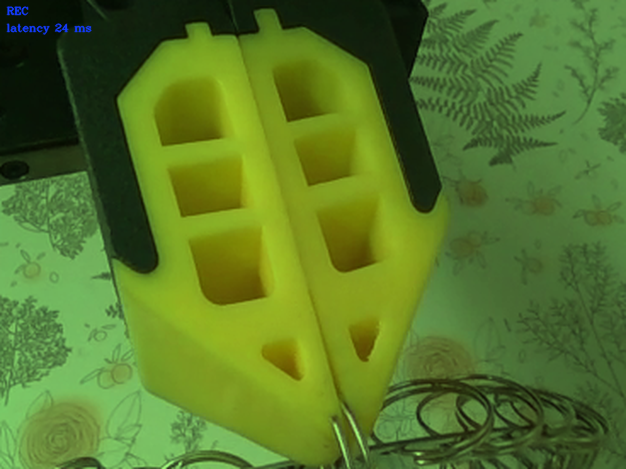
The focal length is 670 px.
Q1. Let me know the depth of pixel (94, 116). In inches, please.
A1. Looks like 3.7 inches.

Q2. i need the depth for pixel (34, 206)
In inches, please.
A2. The camera is 15.4 inches from pixel (34, 206).

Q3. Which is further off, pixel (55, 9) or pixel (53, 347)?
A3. That's pixel (53, 347).

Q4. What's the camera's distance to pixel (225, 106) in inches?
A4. 3.9 inches.

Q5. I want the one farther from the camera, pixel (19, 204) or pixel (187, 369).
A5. Farther: pixel (19, 204)

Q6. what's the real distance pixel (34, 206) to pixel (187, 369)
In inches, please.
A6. Looks like 13.1 inches.

